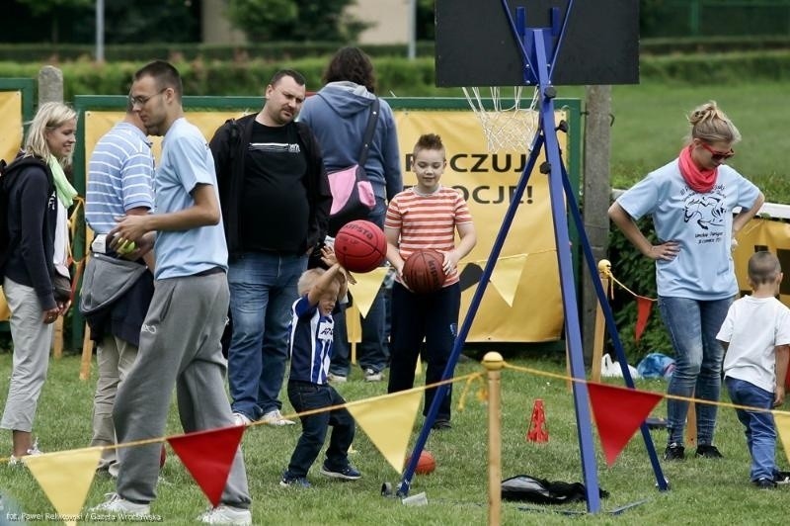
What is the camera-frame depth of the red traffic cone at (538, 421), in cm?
1735.9
